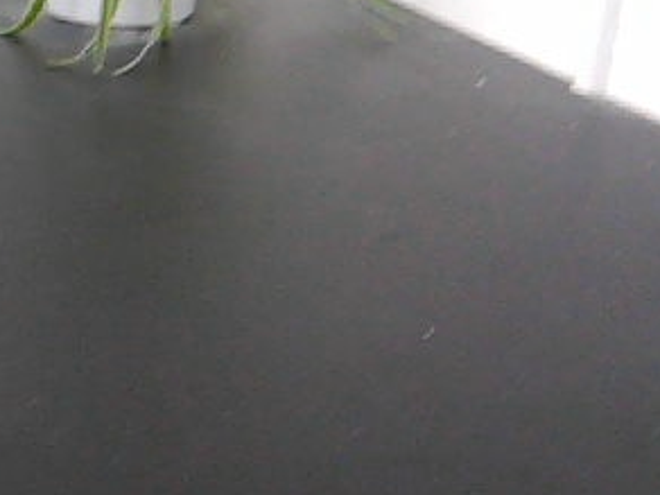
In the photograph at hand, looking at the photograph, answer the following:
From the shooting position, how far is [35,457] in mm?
423

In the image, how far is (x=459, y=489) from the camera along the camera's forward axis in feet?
1.386

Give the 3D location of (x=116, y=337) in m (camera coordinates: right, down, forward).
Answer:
(-0.098, 0.042, 0.511)

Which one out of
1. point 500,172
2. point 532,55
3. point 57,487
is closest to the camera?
point 57,487

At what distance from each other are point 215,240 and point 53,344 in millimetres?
140

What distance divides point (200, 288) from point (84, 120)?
0.901ft

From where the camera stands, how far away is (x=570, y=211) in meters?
0.696

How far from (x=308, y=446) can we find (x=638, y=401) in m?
0.154

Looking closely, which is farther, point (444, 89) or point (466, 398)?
point (444, 89)

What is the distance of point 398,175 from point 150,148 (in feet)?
0.553

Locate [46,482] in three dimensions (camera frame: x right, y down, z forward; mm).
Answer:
(-104, 87, 409)

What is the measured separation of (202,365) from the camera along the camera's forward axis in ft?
1.623

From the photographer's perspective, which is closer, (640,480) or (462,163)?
(640,480)

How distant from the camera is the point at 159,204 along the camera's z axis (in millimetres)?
664

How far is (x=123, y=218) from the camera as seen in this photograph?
2.096ft

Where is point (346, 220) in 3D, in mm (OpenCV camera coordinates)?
(10, -16, 658)

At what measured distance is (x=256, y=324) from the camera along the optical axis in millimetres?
534

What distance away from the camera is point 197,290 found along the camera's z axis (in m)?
0.562

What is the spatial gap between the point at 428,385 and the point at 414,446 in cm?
5.0

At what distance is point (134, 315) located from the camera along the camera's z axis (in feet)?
1.746

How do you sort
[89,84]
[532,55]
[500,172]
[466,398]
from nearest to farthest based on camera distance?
[466,398] → [500,172] → [89,84] → [532,55]

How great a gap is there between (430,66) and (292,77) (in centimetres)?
13.9

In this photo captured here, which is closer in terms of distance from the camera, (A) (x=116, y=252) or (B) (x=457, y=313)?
(B) (x=457, y=313)
